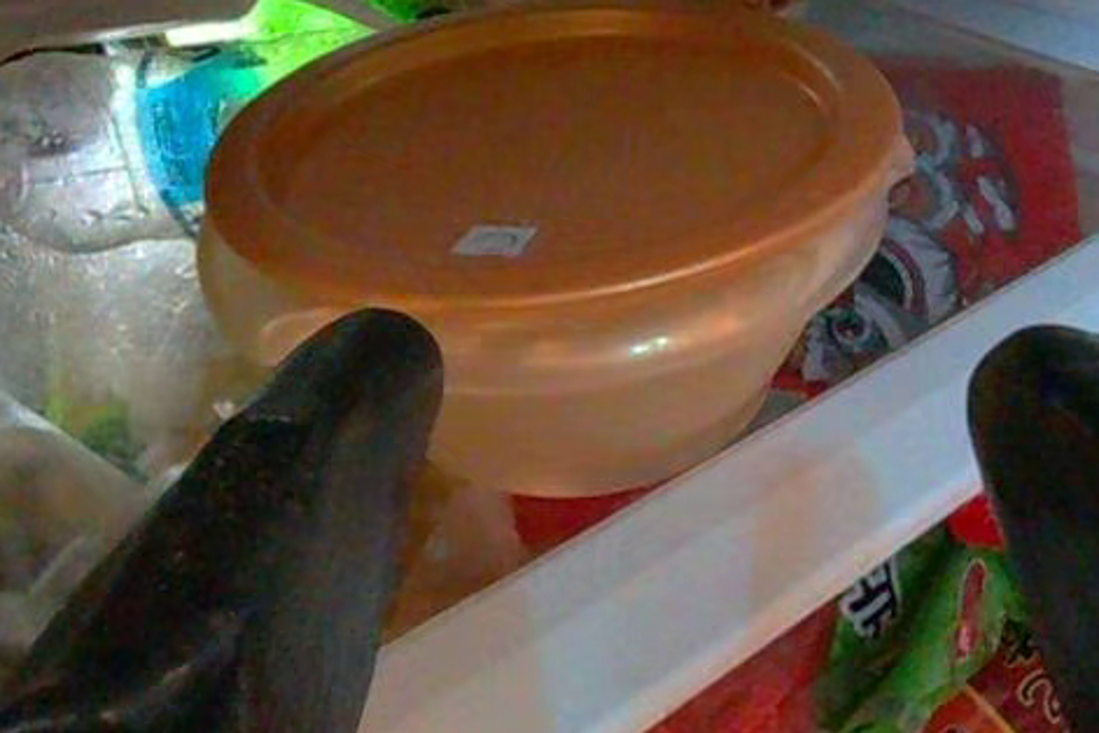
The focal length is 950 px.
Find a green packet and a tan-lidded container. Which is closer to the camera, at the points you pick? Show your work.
Green packet: at (922, 622), depth ≈ 27.9 cm
Tan-lidded container: at (617, 197), depth ≈ 17.9 cm
Depths: 17.9 < 27.9
Closer: tan-lidded container
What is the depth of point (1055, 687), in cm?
8.5
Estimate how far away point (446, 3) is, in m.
0.350
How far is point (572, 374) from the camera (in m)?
0.155
